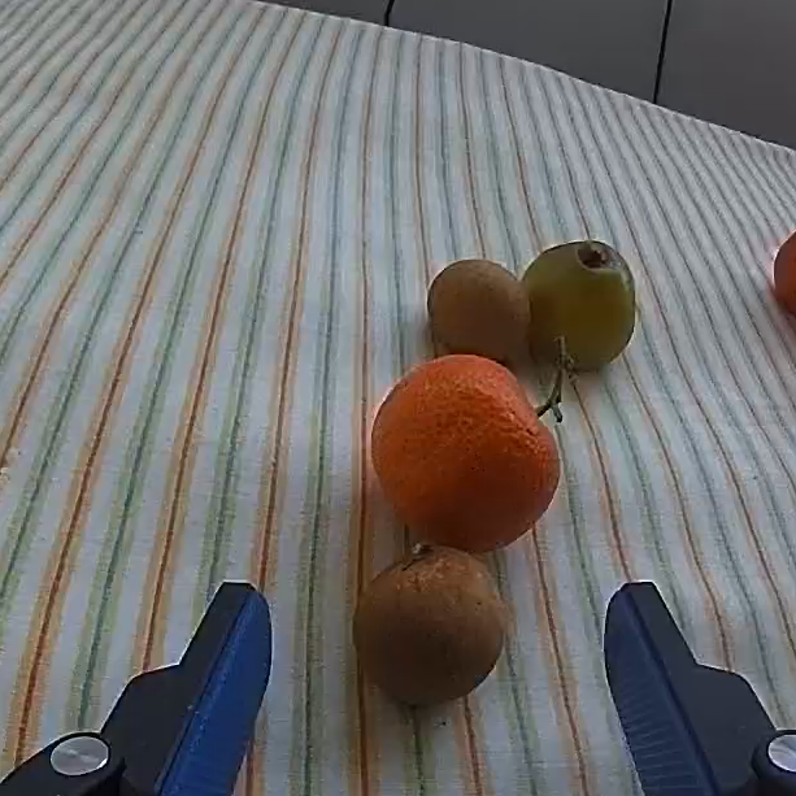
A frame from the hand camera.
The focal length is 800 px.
Nudging the striped cloth at <47, 344> so it sits further from the image's vertical centre line means moving it which way, right or left?
=> left
Would taping a card over the left half of the image leave the striped cloth at <47, 344> mostly uncovered?
=> no
